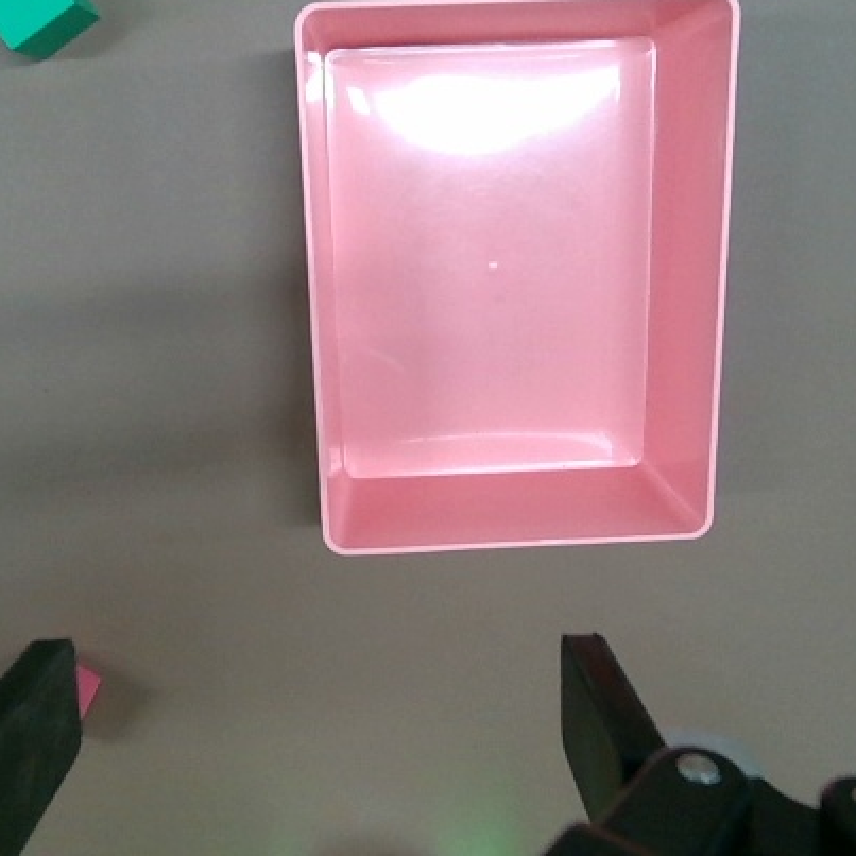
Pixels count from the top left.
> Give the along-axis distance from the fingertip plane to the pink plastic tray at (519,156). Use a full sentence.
The along-axis distance from the fingertips to the pink plastic tray works out to 0.406 metres.
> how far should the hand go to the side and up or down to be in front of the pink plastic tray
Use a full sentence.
Before approaching the pink plastic tray, the arm must first move 0.112 metres right and 0.143 metres up.
